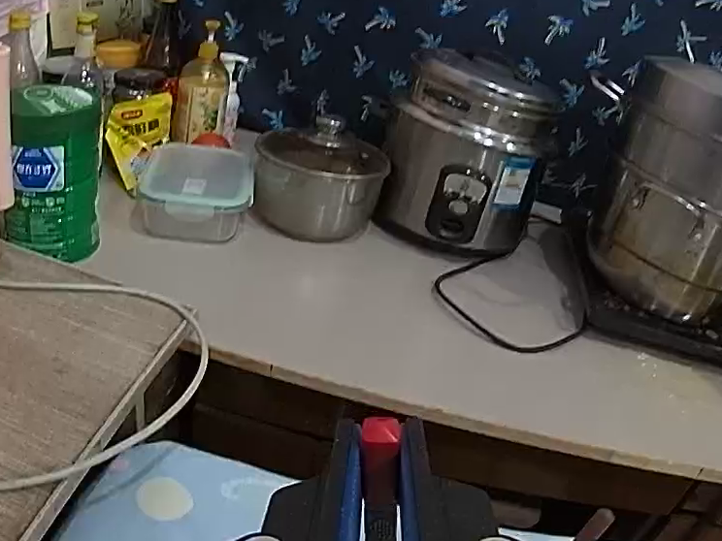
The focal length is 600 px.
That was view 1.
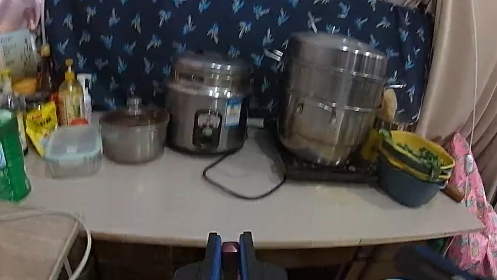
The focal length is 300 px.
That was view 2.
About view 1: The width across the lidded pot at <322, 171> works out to 17.2 centimeters.
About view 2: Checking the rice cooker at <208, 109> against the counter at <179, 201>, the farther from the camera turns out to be the rice cooker.
